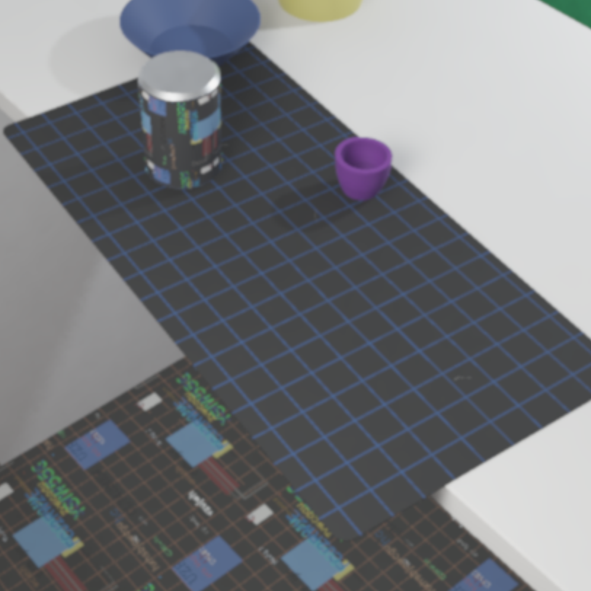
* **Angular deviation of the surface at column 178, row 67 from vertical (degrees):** 90
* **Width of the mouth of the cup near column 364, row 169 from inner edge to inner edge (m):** 0.04
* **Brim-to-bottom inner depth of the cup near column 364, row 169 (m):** 0.04
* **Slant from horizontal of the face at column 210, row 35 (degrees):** 1
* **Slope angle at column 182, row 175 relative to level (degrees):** 90
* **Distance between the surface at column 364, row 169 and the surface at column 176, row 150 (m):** 0.17
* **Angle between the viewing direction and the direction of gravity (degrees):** 44
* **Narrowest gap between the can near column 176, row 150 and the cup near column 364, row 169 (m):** 0.11
